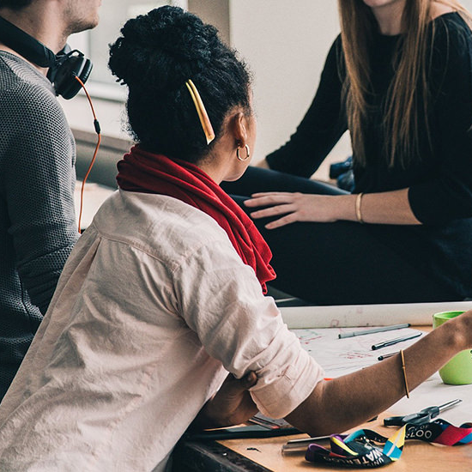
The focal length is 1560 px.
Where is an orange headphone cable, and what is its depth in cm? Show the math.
Position in the image: (97, 148)
Edges: (81, 232), (82, 81)
Size in pixels = √((82 - 81)² + (232 - 81)²) = 151 px
Actual size ≈ 27.3 cm
Depth = focal length · actual size / size in pixels = 1560 · 27.3 / 151 = 282.0 cm
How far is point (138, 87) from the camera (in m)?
2.220
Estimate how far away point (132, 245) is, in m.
2.173
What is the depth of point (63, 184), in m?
2.503
